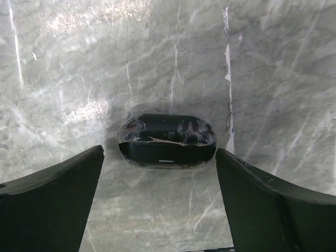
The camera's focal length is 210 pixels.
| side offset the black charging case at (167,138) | right by 0.006 meters |
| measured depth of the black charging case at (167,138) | 0.129 meters |
